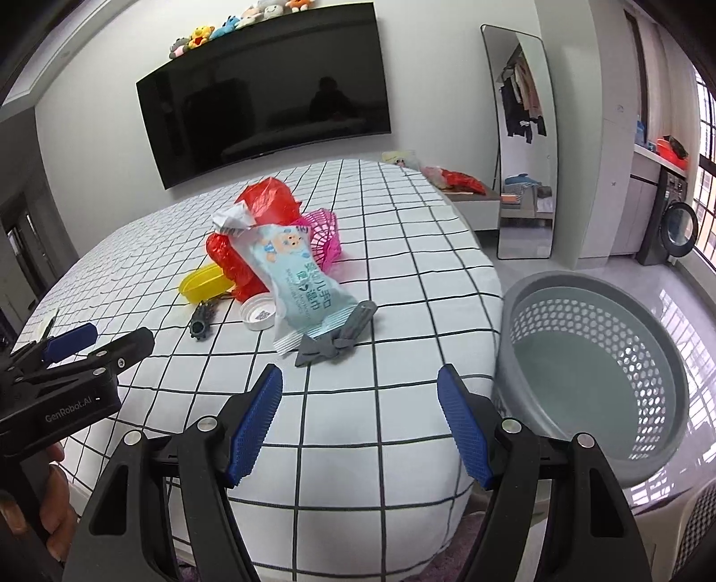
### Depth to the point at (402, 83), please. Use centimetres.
I'd say 107.7 centimetres.

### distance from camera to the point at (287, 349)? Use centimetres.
It's about 20.0 centimetres away.

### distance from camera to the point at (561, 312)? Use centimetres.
30.0 centimetres from the camera.

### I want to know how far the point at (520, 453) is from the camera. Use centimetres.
The point at (520, 453) sits about 5.8 centimetres away.

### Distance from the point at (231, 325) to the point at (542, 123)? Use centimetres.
Looks like 177.4 centimetres.

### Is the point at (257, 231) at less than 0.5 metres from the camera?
Yes

